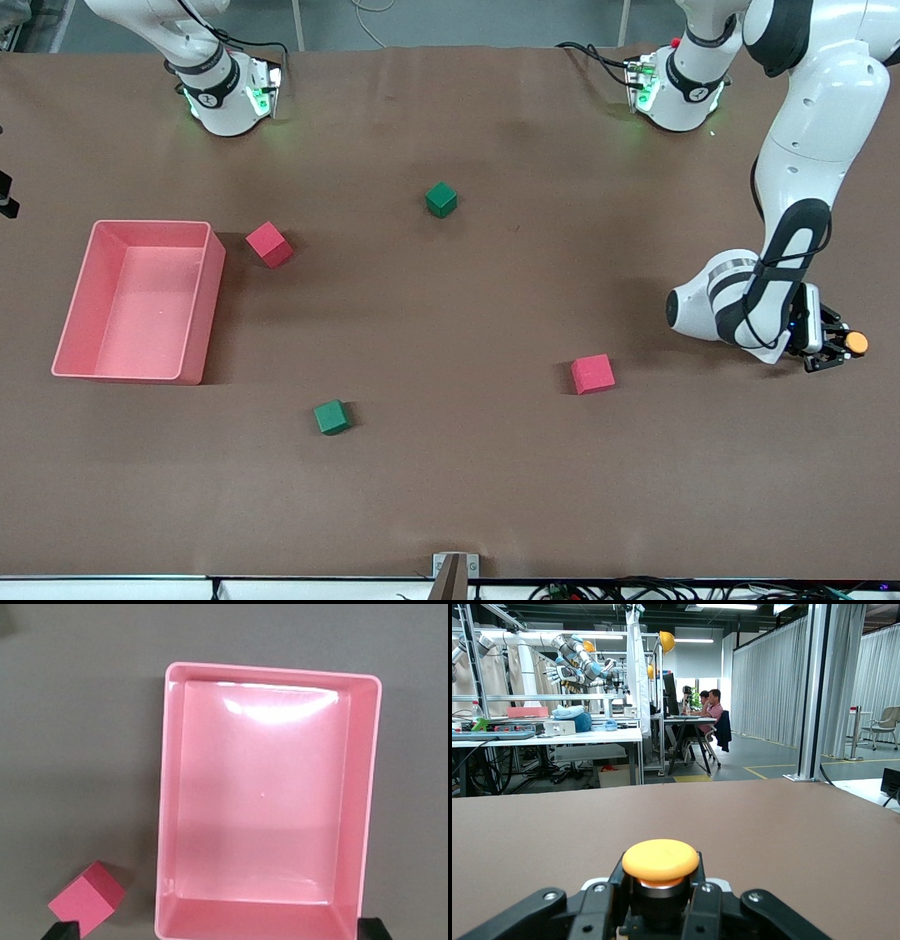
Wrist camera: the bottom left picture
- From the viewpoint of this shot, is the spot at pixel [151, 618] under 100 centimetres away?
- yes
- nearer the camera? the spot at pixel [316, 864] or the pink bin at [364, 801]
Use a full sentence.
- Comparing the spot at pixel [316, 864] with the pink bin at [364, 801], the nearer to the camera is the pink bin at [364, 801].
- Measure the spot at pixel [340, 796] to the pink bin at [364, 801], straight line. Round it. Use a full sentence.
- distance from the spot at pixel [340, 796] to the pink bin at [364, 801] is roughly 8 centimetres
- What depth does the camera see the spot at pixel [265, 767] at? Round it. Use a full sentence.
- The camera sees the spot at pixel [265, 767] at a depth of 62 centimetres.
- How far does the spot at pixel [340, 796] lie from the point of view of this shot? Round it. Use a full sentence.
- The spot at pixel [340, 796] appears at a camera distance of 62 centimetres.
- Now find how far the spot at pixel [316, 864] is from the spot at pixel [29, 814]. Round it. Use a full sentence.
- Taking depth into account, the spot at pixel [29, 814] and the spot at pixel [316, 864] are 39 centimetres apart.
- Compute the depth of the spot at pixel [89, 847] in camera coordinates. Round it. Use a full sentence.
- As far as I can tell, the spot at pixel [89, 847] is 64 centimetres from the camera.
- How far does the spot at pixel [29, 814] lie from the point of view of this shot? Round it. Use a full sentence.
- The depth of the spot at pixel [29, 814] is 64 centimetres.
